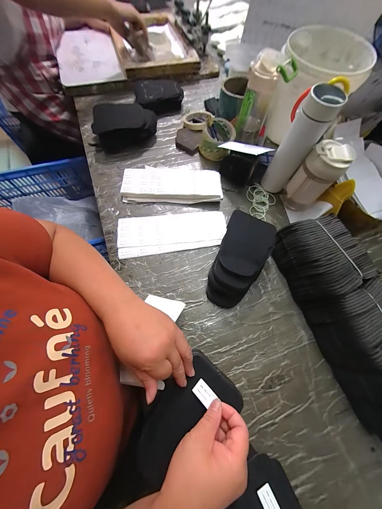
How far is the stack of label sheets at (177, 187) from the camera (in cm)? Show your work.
Opposite edges: (121, 183), (221, 186)
Physical span ≈ 27.0 cm
Span in pixels = √((221 - 121)² + (186 - 183)²) = 100 px
Focal length ≈ 190 px
Depth = focal length × physical span / span in pixels = 190 × 27.0 / 100 = 51.3 cm
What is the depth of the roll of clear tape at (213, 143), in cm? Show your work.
Opposite edges: (225, 119), (208, 160)
Physical span ≈ 12.5 cm
Span in pixels = √((225 - 208)² + (160 - 119)²) = 44 px
Depth = focal length × physical span / span in pixels = 190 × 12.5 / 44 = 54.0 cm
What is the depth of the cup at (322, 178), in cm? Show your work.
Opposite edges: (342, 143), (291, 209)
Physical span ≈ 20.0 cm
Span in pixels = √((342 - 291)² + (209 - 143)²) = 83 px
Depth = focal length × physical span / span in pixels = 190 × 20.0 / 83 = 45.8 cm
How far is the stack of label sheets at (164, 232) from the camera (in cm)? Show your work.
Opposite edges: (117, 239), (226, 230)
Physical span ≈ 27.0 cm
Span in pixels = √((226 - 117)² + (239 - 230)²) = 109 px
Depth = focal length × physical span / span in pixels = 190 × 27.0 / 109 = 47.1 cm
